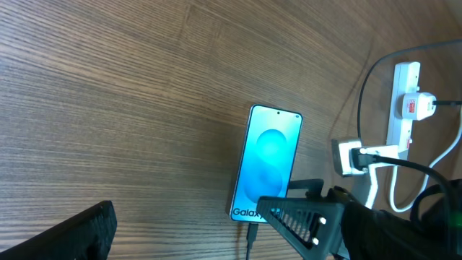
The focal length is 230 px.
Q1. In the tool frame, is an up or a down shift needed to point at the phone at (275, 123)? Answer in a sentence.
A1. Move the gripper down.

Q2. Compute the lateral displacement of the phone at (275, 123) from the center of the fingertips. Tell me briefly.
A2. Something like 0.056 m right.

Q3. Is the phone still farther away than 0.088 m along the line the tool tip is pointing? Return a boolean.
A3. True

